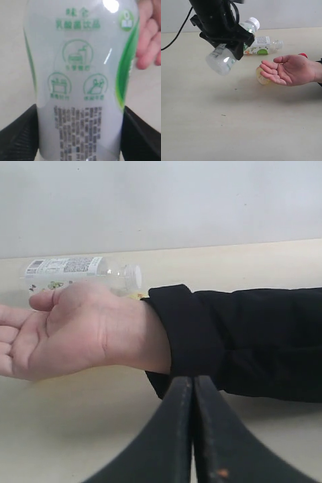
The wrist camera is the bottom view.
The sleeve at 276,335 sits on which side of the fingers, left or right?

right

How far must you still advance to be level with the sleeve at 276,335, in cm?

approximately 15.3 cm

